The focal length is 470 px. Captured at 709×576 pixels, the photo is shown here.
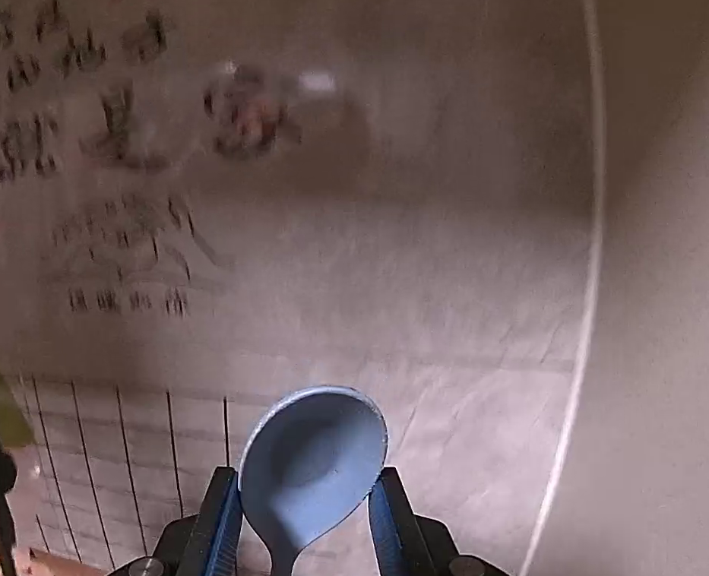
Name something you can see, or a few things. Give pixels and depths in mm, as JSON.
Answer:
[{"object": "blue plastic spoon", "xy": [312, 460], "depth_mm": 115}]

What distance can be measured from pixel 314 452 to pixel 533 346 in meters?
0.195

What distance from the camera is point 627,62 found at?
202 millimetres

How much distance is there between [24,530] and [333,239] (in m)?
0.405

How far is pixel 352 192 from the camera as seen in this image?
26.1cm

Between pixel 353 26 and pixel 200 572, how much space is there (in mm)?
271

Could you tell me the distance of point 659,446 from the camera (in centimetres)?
16.8

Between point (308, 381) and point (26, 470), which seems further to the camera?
point (26, 470)

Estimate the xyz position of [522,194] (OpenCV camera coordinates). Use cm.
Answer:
(9.7, -5.6, 25.5)

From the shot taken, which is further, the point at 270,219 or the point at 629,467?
the point at 270,219

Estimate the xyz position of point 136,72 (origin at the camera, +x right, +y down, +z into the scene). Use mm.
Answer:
(-133, -143, 254)

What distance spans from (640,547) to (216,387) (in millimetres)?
261

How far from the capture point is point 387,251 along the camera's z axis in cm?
26.5

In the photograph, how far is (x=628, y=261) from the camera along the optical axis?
0.717ft

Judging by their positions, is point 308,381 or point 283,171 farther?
point 308,381

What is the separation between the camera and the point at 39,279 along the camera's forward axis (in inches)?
11.05

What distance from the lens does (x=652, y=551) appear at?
5.93 inches

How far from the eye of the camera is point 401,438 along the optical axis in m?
0.284
